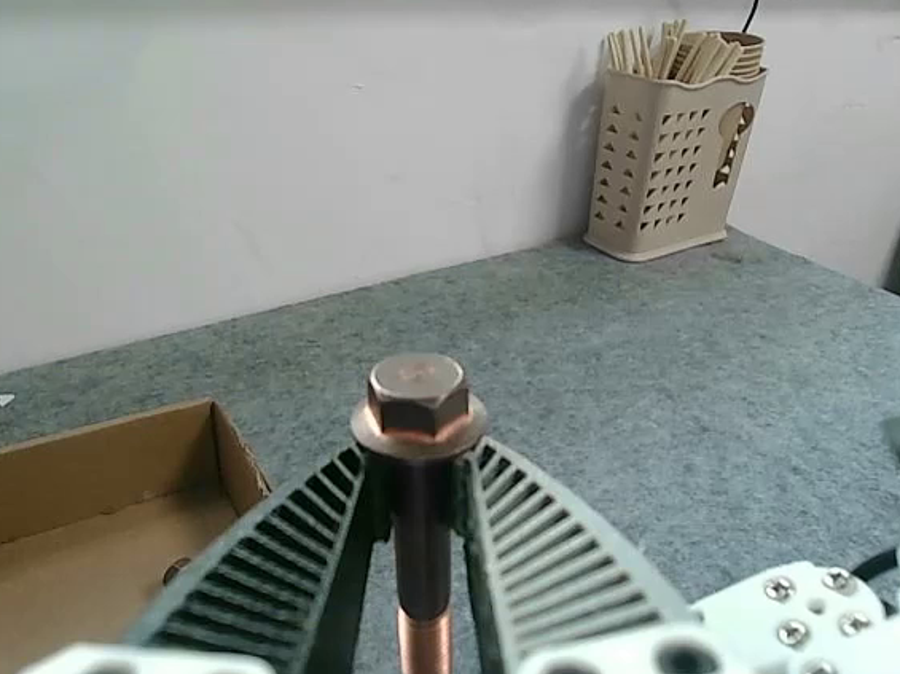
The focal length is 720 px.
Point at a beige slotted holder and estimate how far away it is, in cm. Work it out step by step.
Position in the image: (674, 137)
Edge pixels: (663, 253), (684, 82)
Size in the image = √((684 - 663)² + (253 - 82)²) = 172 px
Real size ≈ 16.2 cm
Distance from the camera = focal length × real size / size in the image = 720 × 16.2 / 172 = 67.8 cm
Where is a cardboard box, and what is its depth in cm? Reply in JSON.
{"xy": [54, 532], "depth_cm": 33.0}
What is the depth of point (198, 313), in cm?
51.0
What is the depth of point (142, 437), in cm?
33.7
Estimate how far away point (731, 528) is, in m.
0.370
